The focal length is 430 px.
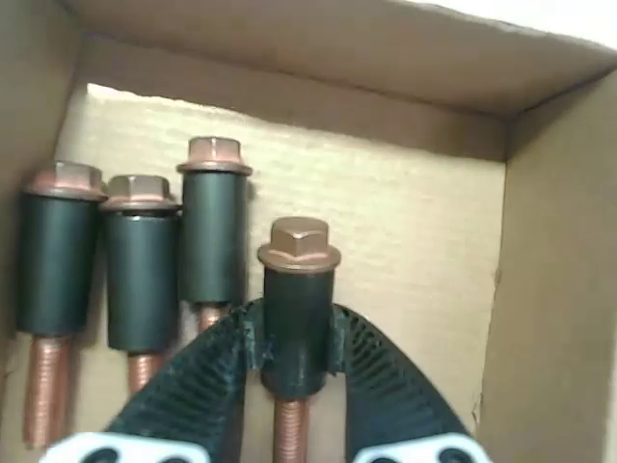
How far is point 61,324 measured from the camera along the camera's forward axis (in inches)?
4.55

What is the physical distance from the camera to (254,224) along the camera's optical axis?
0.142 m

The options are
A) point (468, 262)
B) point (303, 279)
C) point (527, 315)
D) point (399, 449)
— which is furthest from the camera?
point (468, 262)

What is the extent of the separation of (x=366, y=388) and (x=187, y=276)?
0.199 feet

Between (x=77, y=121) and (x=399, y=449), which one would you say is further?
(x=77, y=121)

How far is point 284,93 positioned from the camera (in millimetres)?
145

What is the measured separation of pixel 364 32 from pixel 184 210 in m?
0.068

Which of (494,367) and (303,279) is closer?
(303,279)

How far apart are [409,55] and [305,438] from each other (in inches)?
4.43

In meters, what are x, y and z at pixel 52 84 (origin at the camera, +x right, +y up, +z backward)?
(-0.074, 0.041, -0.121)

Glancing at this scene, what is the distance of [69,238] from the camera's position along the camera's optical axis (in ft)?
0.385

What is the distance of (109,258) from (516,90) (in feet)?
0.423

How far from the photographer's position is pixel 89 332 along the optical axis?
132 mm

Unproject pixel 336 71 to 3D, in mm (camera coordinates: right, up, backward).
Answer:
(5, 50, -136)

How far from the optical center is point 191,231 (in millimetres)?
123

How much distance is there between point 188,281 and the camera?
123mm

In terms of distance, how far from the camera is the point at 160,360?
0.409 ft

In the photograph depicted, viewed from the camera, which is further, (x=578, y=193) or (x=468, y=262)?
(x=468, y=262)

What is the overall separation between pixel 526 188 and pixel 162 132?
4.62 inches

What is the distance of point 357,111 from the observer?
0.488 feet

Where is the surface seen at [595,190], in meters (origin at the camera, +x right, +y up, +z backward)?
(0.069, 0.010, -0.110)

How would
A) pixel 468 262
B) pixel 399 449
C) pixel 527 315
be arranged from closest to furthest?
pixel 399 449 < pixel 527 315 < pixel 468 262

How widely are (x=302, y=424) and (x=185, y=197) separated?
0.073 meters
